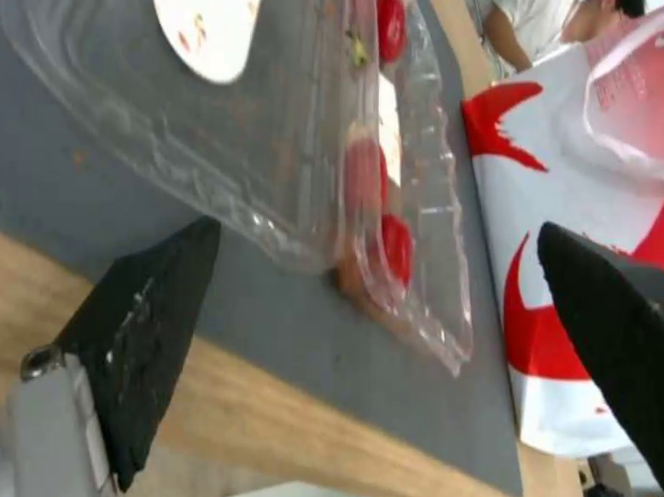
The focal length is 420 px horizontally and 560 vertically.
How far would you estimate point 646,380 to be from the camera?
8.3 centimetres

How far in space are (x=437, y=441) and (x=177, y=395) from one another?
159 millimetres

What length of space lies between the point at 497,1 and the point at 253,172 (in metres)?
2.079

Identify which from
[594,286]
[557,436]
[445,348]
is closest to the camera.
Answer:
[594,286]

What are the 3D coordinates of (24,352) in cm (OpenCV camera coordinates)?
(-6.1, 1.6, 8.4)

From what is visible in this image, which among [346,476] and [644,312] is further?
[346,476]

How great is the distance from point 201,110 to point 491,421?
0.875 ft

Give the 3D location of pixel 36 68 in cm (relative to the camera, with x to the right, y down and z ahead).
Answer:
(-6.7, -3.1, 9.5)

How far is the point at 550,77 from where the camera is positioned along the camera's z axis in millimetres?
398

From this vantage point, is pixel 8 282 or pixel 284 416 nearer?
pixel 8 282

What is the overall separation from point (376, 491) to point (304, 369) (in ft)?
0.189

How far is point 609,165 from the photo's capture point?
0.313m

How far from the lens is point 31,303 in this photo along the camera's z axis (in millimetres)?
86

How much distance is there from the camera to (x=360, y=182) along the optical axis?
16.1 cm

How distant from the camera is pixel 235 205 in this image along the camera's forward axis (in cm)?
13.7

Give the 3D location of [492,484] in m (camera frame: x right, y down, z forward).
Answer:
(0.109, 0.120, 0.279)

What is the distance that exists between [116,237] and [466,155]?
0.385 meters

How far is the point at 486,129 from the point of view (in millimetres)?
428

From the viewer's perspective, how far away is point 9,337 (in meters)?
0.083

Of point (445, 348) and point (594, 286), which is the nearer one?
point (594, 286)

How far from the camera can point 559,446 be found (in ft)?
1.198

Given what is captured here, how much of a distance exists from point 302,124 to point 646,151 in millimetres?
279

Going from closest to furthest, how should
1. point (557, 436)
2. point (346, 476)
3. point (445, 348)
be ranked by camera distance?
point (346, 476) < point (445, 348) < point (557, 436)
